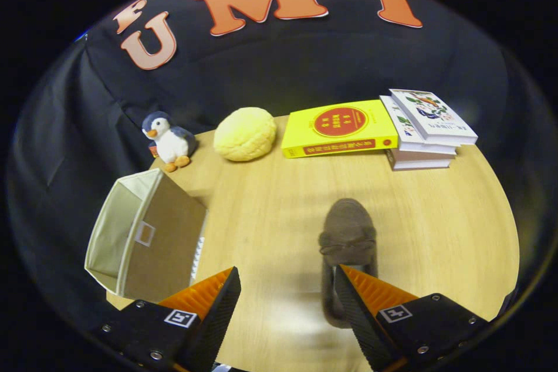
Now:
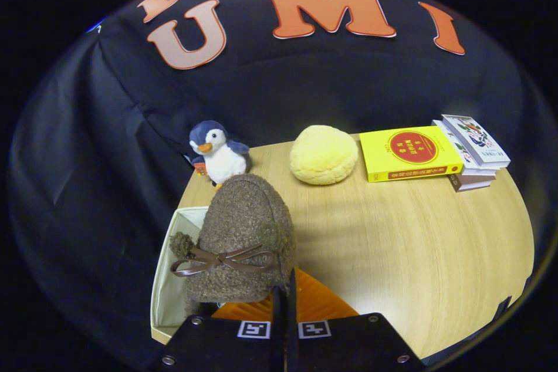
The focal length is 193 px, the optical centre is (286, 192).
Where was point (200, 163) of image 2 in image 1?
[153, 146]
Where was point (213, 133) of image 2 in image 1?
[157, 121]
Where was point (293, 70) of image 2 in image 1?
[232, 60]
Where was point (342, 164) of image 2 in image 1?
[251, 140]
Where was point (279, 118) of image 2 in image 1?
[228, 105]
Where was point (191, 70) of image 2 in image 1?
[155, 70]
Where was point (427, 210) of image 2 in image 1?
[344, 188]
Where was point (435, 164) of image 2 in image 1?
[358, 137]
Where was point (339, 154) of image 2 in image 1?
[248, 130]
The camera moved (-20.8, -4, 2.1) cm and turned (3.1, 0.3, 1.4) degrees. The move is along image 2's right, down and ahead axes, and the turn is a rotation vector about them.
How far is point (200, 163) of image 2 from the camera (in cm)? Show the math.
Same point in image 1: (153, 146)
Lens distortion: too large to triangulate
Estimated depth ≈ 50.0 cm
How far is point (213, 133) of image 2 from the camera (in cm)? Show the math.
Same point in image 1: (157, 121)
Lens distortion: too large to triangulate
Estimated depth ≈ 42.8 cm
